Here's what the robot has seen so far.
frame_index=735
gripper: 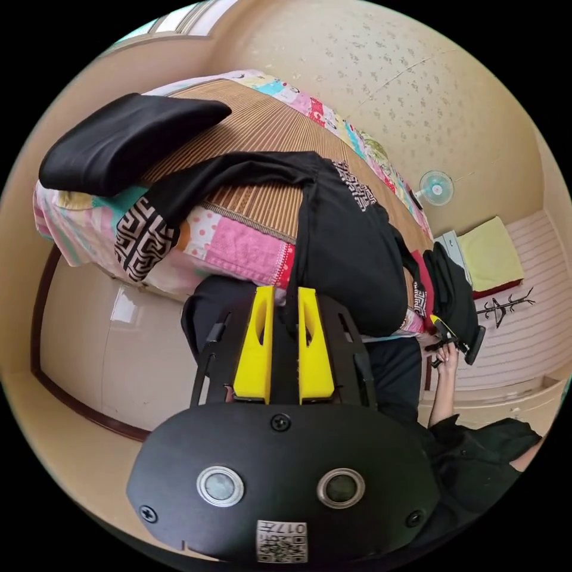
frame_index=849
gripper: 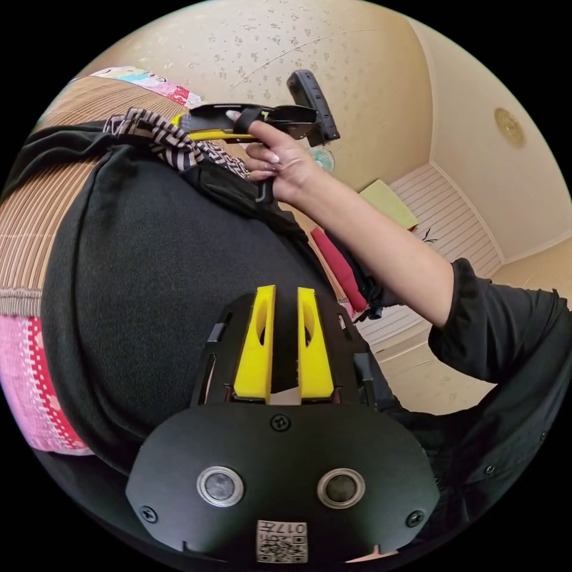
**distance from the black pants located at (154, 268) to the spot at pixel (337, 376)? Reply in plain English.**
Straight-line distance, the black pants located at (154, 268) to the spot at pixel (337, 376): 131 mm.

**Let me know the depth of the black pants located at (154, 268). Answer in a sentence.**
The picture puts the black pants located at (154, 268) at a depth of 95 mm.

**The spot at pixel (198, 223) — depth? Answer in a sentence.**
In this image, the depth of the spot at pixel (198, 223) is roughly 154 mm.

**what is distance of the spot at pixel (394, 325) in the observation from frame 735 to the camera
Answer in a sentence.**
The spot at pixel (394, 325) in the observation from frame 735 is at a depth of 447 mm.

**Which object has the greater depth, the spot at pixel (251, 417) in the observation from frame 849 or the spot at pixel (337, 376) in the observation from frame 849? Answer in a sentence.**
Checking the spot at pixel (251, 417) in the observation from frame 849 against the spot at pixel (337, 376) in the observation from frame 849, the farther from the camera turns out to be the spot at pixel (337, 376) in the observation from frame 849.

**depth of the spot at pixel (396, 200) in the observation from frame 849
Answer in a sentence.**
The range from the camera to the spot at pixel (396, 200) in the observation from frame 849 is 2032 mm.

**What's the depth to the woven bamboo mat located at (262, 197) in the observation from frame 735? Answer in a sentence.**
In camera coordinates, the woven bamboo mat located at (262, 197) in the observation from frame 735 has a depth of 296 mm.

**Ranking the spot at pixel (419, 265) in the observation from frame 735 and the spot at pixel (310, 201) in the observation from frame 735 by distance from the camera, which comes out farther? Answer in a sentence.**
Of the spot at pixel (419, 265) in the observation from frame 735 and the spot at pixel (310, 201) in the observation from frame 735, the camera is farther from the spot at pixel (419, 265) in the observation from frame 735.

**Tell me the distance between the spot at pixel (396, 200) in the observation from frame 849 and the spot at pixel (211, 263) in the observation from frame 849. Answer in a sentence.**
The spot at pixel (396, 200) in the observation from frame 849 and the spot at pixel (211, 263) in the observation from frame 849 are 2896 mm apart.

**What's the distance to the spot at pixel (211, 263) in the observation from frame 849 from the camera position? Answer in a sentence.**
The distance between the lens and the spot at pixel (211, 263) in the observation from frame 849 is 145 mm.

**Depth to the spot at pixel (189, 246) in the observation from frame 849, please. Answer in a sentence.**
The spot at pixel (189, 246) in the observation from frame 849 lies at roughly 131 mm from the camera.

